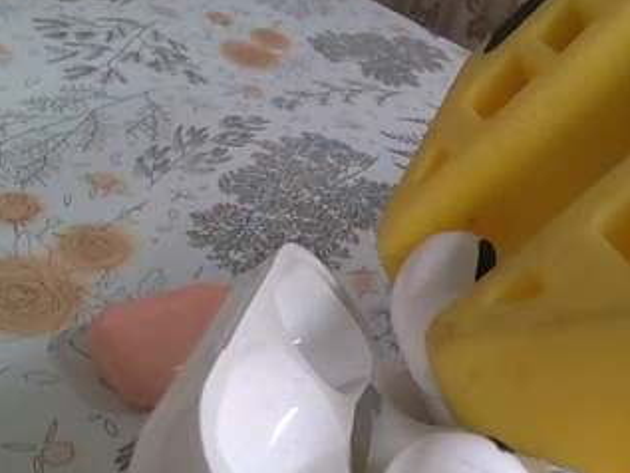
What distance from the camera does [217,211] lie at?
392 mm

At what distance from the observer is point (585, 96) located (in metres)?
0.096

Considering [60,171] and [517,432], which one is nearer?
[517,432]

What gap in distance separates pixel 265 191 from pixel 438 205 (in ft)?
1.054

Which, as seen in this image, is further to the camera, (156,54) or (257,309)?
(156,54)

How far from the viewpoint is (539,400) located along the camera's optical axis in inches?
2.90

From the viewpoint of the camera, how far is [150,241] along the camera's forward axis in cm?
36.2

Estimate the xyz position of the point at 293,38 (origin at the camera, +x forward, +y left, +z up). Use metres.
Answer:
(0.596, 0.014, 0.145)

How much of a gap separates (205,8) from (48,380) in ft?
1.235

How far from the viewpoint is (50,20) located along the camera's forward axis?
51.4 centimetres

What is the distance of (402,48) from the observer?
644 millimetres

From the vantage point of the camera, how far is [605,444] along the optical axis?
72mm

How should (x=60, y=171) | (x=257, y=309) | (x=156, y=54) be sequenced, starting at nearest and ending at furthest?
(x=257, y=309) < (x=60, y=171) < (x=156, y=54)

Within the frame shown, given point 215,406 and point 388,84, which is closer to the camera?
point 215,406

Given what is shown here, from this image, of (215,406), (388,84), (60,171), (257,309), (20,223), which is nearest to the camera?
(215,406)

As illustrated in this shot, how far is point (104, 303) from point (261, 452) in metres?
0.269

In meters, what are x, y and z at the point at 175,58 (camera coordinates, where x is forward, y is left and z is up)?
(0.518, 0.085, 0.111)

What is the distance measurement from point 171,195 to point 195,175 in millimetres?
24

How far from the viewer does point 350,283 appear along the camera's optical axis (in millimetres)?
369

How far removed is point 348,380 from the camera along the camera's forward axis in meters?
0.093

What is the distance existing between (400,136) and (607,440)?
0.450m

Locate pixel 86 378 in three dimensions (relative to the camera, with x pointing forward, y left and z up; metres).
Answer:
(0.289, 0.080, -0.051)
